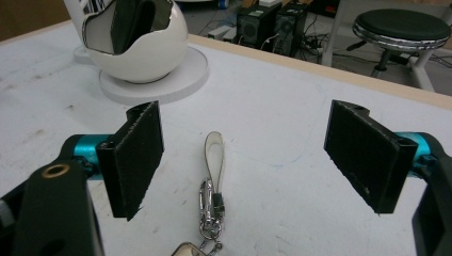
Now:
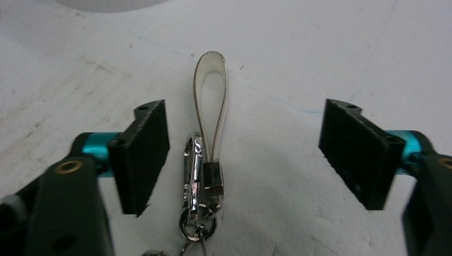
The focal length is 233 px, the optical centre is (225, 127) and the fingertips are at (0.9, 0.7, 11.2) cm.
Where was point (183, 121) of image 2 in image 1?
[198, 173]
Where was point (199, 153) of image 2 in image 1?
[210, 189]
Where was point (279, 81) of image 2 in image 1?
[255, 148]
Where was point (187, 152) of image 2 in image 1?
[201, 189]
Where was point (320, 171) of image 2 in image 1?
[280, 199]
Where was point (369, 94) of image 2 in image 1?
[309, 154]
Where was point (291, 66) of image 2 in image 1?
[262, 138]
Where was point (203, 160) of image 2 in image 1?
[212, 192]
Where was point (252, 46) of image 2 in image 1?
[238, 127]
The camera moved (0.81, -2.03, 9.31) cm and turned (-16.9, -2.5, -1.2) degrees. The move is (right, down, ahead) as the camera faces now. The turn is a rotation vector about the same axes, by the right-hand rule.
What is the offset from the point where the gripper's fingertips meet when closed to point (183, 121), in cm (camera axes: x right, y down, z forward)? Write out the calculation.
Same point in image 1: (198, 173)
Lens distortion: small
Without the rotation = (198, 173) rotated by (16.9, 2.5, 1.2) degrees = (208, 103)
Shift in x = 208 - 183 = 25 px
Pixels from centre = 208 - 225 = -17 px
Depth = (focal length * move right - pixels from centre * move ahead) / shift = (233 * 0.81 - (-17) * 9.31) / 25 = (188.73 - (-158.27)) / 25 = 347 / 25 = 13.9 cm
Right of the camera = (x - centre x) * depth / focal length = (183 - 225) * 13.9 / 233 = -2.5 cm
Down from the camera = (y - centre y) * depth / focal length = (121 - 127) * 13.9 / 233 = -0.4 cm
From the fingertips = (right, down, depth) - fingertips = (-2.5, -0.4, 13.9) - (0.9, 0.7, 11.2) = (-3.4, -1.1, 2.7) cm
Between the fingers? no
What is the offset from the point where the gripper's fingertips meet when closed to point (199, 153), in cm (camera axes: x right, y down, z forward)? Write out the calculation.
Same point in image 1: (210, 189)
Lens distortion: small
Without the rotation = (210, 189) rotated by (16.9, 2.5, 1.2) degrees = (220, 119)
Shift in y = 119 - 153 = -34 px
Pixels from centre = 119 - 127 = -8 px
Depth = (focal length * move down - pixels from centre * move ahead) / shift = (233 * (-2.03) - (-8) * 9.31) / (-34) = (-472.99 - (-74.48)) / (-34) = -398.51 / (-34) = 11.7 cm
Right of the camera = (x - centre x) * depth / focal length = (199 - 225) * 11.7 / 233 = -1.3 cm
Down from the camera = (y - centre y) * depth / focal length = (153 - 127) * 11.7 / 233 = 1.3 cm
From the fingertips = (right, down, depth) - fingertips = (-1.3, 1.3, 11.7) - (0.9, 0.7, 11.2) = (-2.2, 0.6, 0.5) cm
Between the fingers? maybe
